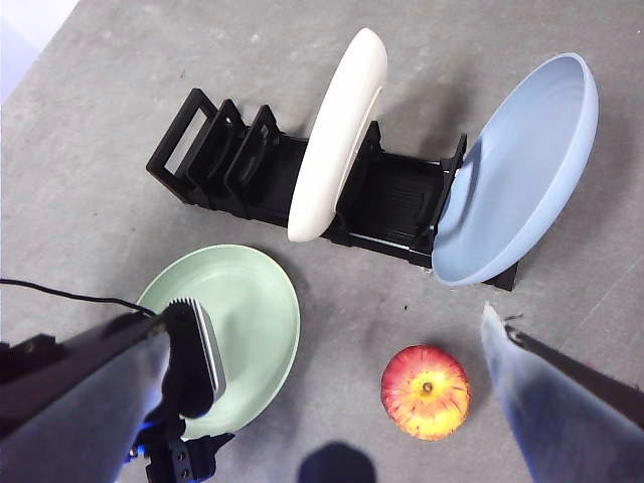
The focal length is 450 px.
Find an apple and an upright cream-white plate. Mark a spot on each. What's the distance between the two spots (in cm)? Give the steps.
Apple: at (426, 390), depth ≈ 34.9 cm
Upright cream-white plate: at (336, 130), depth ≈ 32.1 cm
Gap in the image plane ≈ 20.5 cm
Depth gap = 34.9 − 32.1 = 2.8 cm
Distance = √(gap in the image plane² + depth gap²) = √(20.5² + 2.8²) = 20.7 cm
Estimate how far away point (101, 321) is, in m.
0.53
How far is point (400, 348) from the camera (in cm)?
42.7
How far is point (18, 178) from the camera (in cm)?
67.9
